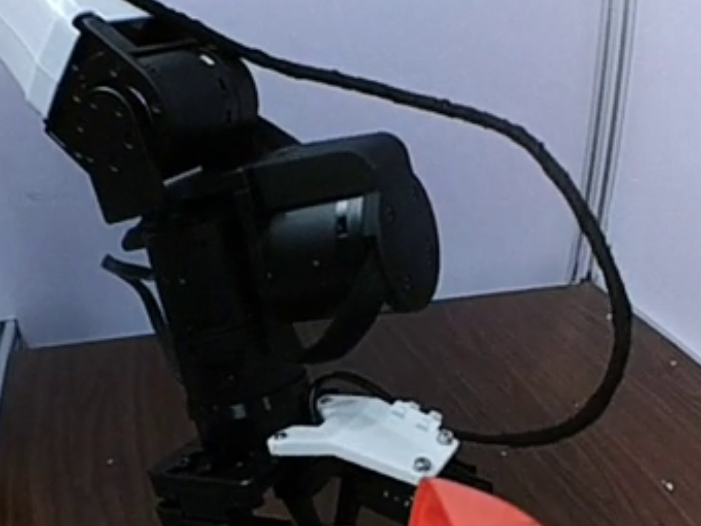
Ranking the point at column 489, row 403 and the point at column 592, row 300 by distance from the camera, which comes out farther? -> point at column 592, row 300
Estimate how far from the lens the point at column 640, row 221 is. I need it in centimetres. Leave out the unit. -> 82.0
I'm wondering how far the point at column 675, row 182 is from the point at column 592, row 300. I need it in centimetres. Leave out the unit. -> 17.6
